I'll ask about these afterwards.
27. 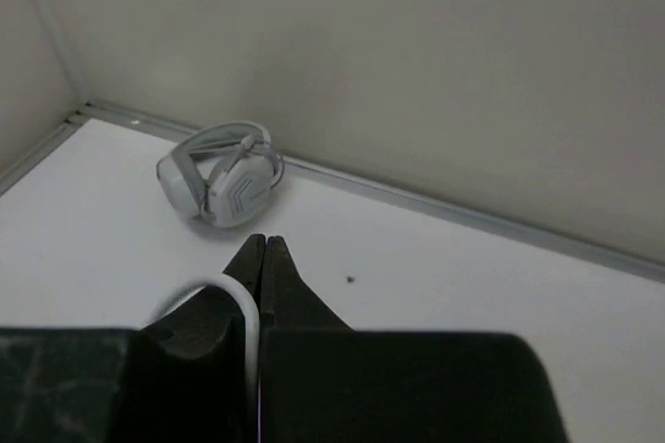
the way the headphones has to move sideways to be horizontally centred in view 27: right.
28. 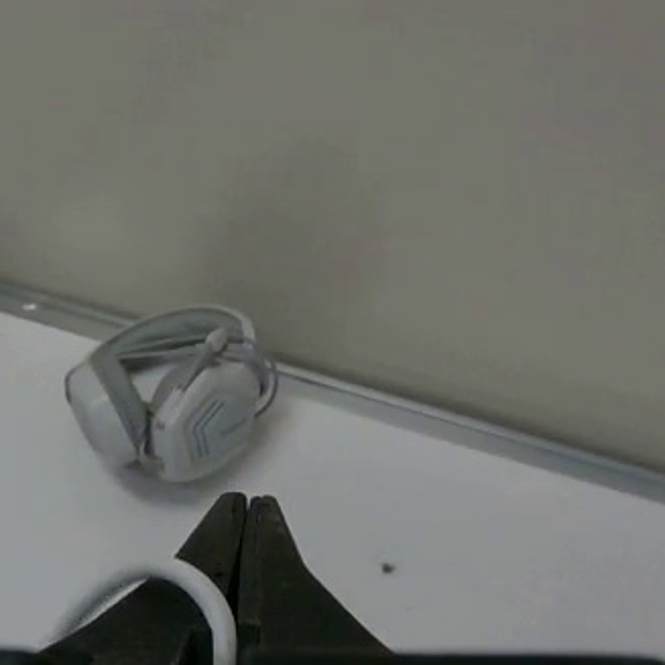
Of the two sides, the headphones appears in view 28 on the left.
